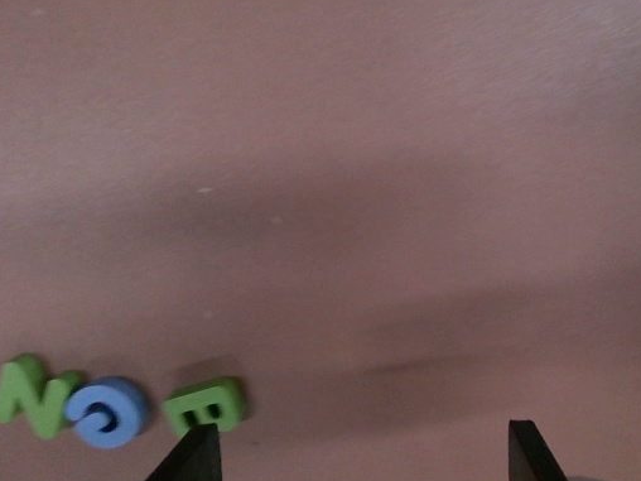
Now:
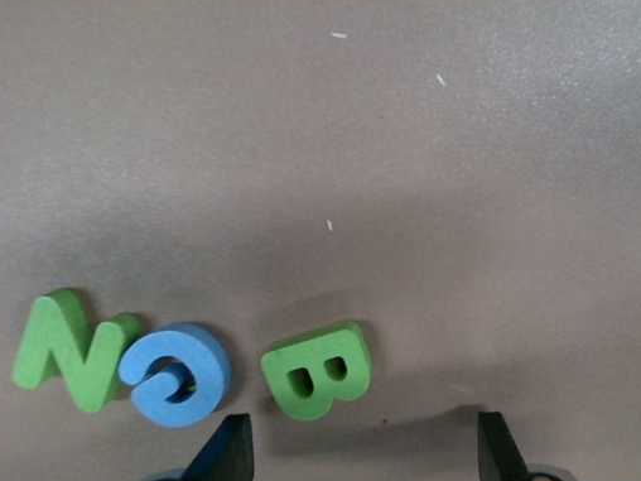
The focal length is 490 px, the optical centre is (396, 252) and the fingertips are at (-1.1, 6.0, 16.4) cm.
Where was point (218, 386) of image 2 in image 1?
[135, 421]
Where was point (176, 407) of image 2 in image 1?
[106, 435]
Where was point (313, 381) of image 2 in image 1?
[198, 419]
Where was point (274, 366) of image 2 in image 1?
[172, 409]
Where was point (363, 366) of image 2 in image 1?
[233, 409]
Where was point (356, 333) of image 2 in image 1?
[228, 388]
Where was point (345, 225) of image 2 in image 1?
[220, 312]
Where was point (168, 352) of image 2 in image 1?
[98, 400]
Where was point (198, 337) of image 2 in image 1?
[120, 389]
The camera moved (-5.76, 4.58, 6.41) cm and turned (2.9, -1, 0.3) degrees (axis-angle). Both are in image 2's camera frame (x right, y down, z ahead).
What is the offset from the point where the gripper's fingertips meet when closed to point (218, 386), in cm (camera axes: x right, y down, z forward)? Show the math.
Match in image 1: (135, 421)
Lens distortion: small
Corrected for the turn = (135, 421) rotated by (-2.9, 1, -0.3) degrees = (142, 449)
Parallax in x = 142 − 218 = -76 px
Pixels from centre = 142 − 396 = -254 px
Depth = (focal length × move right − pixels from centre × move ahead) / parallax = (490 × (-5.76) − (-254) × 6.41) / (-76) = (-2822.4 − (-1628.14)) / (-76) = -1194.26 / (-76) = 15.7 cm
Right of the camera = (x − centre x) × depth / focal length = (218 − 396) × 15.7 / 490 = -5.7 cm
Down from the camera = (y − centre y) × depth / focal length = (386 − 252) × 15.7 / 490 = 4.3 cm
Offset = (right, down, depth) − fingertips = (-5.7, 4.3, 15.7) − (-1.1, 6.0, 16.4) = (-4.6, -1.7, -0.7) cm
Between the fingers? maybe
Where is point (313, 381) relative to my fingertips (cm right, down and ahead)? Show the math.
Match in image 1: (198, 419)
Lens distortion: small
Corrected for the turn = (198, 419) rotated by (-2.9, 1, -0.3) degrees = (205, 447)
Parallax in x = 205 − 313 = -108 px
Pixels from centre = 205 − 396 = -191 px
Depth = (focal length × move right − pixels from centre × move ahead) / parallax = (490 × (-5.76) − (-191) × 6.41) / (-108) = (-2822.4 − (-1224.31)) / (-108) = -1598.09 / (-108) = 14.8 cm
Right of the camera = (x − centre x) × depth / focal length = (313 − 396) × 14.8 / 490 = -2.5 cm
Down from the camera = (y − centre y) × depth / focal length = (381 − 252) × 14.8 / 490 = 3.9 cm
Offset = (right, down, depth) − fingertips = (-2.5, 3.9, 14.8) − (-1.1, 6.0, 16.4) = (-1.4, -2.1, -1.6) cm
Between the fingers? no
